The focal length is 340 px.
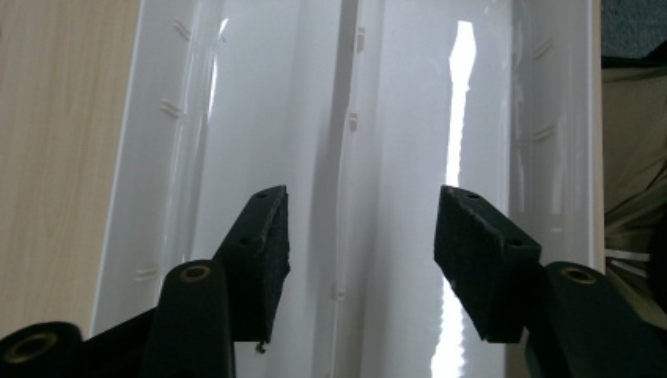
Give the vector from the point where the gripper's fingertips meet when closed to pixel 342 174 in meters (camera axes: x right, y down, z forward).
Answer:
(-0.003, -0.019, 0.150)

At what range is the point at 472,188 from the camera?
0.258m

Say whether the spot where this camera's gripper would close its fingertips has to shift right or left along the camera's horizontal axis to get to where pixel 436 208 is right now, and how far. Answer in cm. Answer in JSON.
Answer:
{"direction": "right", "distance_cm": 6.8}

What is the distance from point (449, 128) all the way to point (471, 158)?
28mm

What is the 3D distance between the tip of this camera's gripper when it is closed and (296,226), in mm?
154

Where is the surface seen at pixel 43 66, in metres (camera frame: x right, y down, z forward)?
(-0.245, -0.103, 0.286)

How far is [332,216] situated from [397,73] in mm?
124

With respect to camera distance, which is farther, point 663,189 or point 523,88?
point 663,189

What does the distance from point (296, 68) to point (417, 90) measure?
0.098 m

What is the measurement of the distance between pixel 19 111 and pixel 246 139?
0.194 m

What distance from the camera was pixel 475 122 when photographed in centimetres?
26.4

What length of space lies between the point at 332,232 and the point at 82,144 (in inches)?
8.53

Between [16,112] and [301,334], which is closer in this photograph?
[301,334]

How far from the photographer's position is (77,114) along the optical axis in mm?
280

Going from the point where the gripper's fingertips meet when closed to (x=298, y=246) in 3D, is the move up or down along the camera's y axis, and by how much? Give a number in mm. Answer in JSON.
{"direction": "down", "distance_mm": 36}

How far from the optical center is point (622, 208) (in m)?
0.354

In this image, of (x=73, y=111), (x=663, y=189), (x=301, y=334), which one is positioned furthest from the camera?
(x=663, y=189)

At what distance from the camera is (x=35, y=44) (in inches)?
11.35

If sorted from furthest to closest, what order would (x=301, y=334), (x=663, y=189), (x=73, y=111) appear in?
1. (x=663, y=189)
2. (x=73, y=111)
3. (x=301, y=334)

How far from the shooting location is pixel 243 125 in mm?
272

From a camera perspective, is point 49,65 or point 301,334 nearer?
point 301,334

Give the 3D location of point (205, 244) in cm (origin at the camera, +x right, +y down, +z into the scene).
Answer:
(-9.9, 4.3, 26.2)

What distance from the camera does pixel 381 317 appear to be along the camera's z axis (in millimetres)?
250

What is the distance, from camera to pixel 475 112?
0.868 ft

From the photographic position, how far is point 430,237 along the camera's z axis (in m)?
0.256

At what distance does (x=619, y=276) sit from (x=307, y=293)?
32.4 centimetres

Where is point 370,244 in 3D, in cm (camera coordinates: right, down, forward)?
(2.8, 4.2, 25.7)
